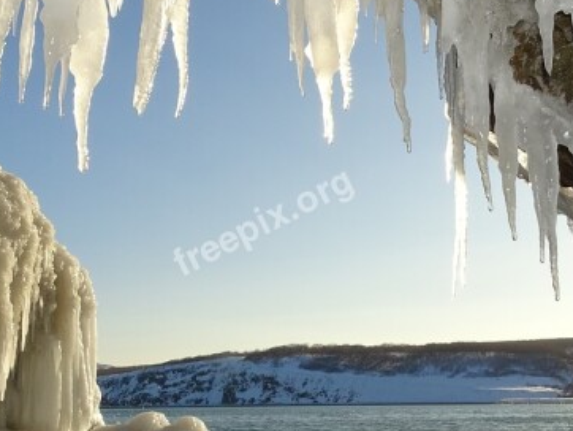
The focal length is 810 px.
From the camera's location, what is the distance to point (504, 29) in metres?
4.24

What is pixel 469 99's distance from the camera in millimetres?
4220

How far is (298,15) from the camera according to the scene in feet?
14.4

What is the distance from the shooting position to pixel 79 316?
1148 centimetres

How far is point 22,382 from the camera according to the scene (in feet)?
36.4

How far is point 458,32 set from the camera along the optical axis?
419cm

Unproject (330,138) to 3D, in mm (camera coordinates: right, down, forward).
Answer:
(254, -440, 4748)

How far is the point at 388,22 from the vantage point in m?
4.36

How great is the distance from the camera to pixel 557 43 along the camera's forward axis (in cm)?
423

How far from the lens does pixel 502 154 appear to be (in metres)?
4.36
